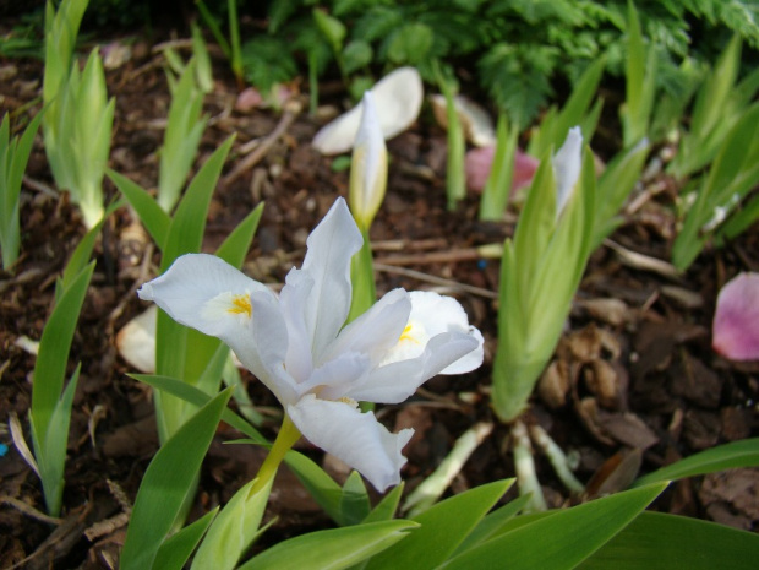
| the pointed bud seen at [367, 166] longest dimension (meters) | 0.04 |
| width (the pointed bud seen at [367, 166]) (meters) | 0.01 |
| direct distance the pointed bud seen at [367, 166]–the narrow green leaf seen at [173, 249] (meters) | 0.06 |
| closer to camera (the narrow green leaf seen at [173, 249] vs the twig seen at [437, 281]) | narrow green leaf |
